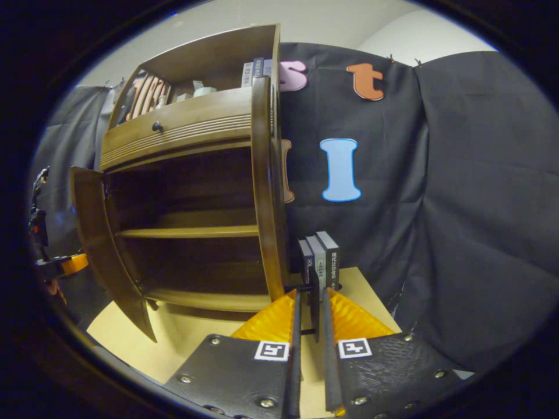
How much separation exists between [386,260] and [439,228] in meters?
0.348

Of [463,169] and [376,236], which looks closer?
[463,169]

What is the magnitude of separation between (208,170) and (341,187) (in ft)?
1.800

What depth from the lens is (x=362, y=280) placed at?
69.6 centimetres

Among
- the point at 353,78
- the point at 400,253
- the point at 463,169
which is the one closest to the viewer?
the point at 463,169

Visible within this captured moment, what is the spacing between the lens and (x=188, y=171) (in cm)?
66.5

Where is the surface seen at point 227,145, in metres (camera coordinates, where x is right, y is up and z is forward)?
(-0.110, 0.149, 0.354)

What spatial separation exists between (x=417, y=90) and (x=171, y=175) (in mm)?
1341

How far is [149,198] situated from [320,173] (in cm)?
71.1

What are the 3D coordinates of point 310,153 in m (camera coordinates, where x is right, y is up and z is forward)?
(0.123, 0.266, 0.744)

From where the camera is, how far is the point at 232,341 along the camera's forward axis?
0.204ft

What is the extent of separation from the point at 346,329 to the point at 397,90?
3.864 ft

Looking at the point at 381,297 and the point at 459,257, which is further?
the point at 381,297

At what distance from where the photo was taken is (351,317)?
0.084m

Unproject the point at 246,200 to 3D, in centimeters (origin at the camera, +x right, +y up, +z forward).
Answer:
(-12.4, 3.8, 69.1)

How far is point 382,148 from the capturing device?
2.374 feet

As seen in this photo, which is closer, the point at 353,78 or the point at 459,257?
the point at 459,257

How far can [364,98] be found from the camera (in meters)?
0.696

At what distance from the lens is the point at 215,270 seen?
64.0 cm

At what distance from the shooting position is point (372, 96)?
2.265ft

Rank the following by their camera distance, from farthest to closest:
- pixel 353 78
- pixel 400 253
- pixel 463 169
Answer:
pixel 400 253 > pixel 353 78 > pixel 463 169

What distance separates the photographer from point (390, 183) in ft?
2.436

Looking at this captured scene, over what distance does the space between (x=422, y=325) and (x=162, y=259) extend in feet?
4.714
